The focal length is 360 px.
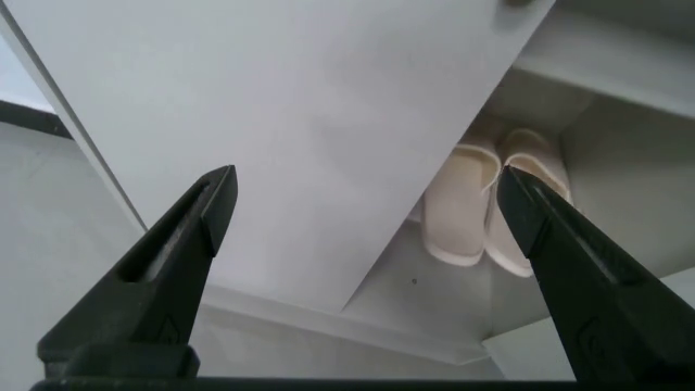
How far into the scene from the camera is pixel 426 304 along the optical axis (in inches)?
21.28

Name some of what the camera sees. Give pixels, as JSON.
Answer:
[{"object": "cream slippers", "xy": [494, 206]}]

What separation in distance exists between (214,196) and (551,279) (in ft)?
0.329

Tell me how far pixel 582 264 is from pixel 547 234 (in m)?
0.017

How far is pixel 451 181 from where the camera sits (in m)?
0.393

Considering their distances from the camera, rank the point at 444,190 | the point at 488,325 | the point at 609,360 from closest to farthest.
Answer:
the point at 609,360 < the point at 444,190 < the point at 488,325

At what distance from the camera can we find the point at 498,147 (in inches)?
16.68

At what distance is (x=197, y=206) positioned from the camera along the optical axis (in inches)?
3.94

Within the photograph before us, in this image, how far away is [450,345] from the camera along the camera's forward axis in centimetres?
51.6

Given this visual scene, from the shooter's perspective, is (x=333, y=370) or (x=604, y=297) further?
(x=333, y=370)

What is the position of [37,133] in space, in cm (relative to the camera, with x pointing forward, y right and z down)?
(53.6, -46.8, -9.4)

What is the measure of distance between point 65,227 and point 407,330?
25.51 inches

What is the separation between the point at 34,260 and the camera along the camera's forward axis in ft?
2.033

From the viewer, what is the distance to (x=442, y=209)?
375 mm

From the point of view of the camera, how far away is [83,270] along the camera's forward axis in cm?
62.2

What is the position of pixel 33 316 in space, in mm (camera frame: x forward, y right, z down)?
(570, -505, 197)

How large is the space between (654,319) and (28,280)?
0.810 meters
